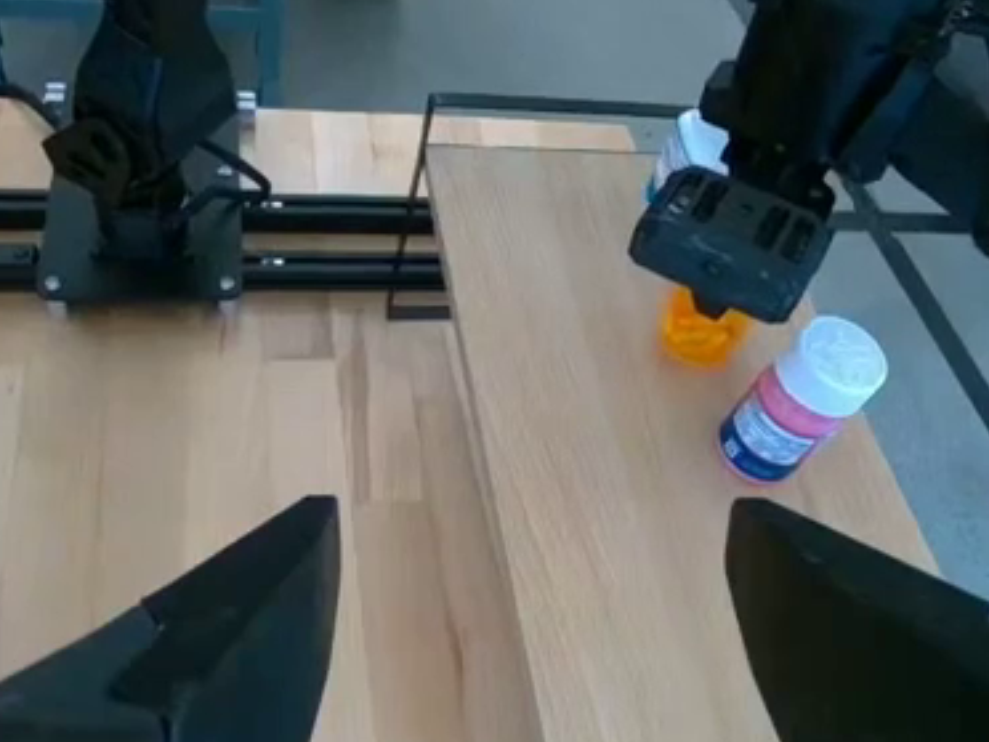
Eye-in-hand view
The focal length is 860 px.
Please say distance from gripper finger tip until the orange bottle at (x=700, y=339).
About 317 mm.
What's the approach-axis offset to the pink medicine bottle at (x=812, y=389) from the fingertips?
About 222 mm.
Which way must you shift to be aligned with the pink medicine bottle at (x=812, y=389): left or right?
Right.
